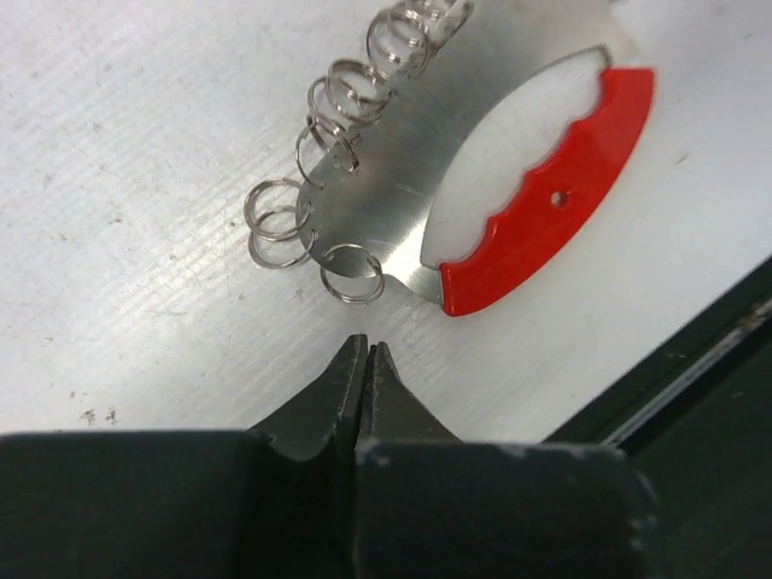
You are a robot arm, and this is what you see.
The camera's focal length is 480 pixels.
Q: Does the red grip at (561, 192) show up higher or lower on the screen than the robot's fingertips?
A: higher
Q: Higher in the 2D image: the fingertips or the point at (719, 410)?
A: the fingertips
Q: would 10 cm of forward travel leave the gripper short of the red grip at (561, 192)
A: no
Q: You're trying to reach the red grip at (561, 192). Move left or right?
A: right
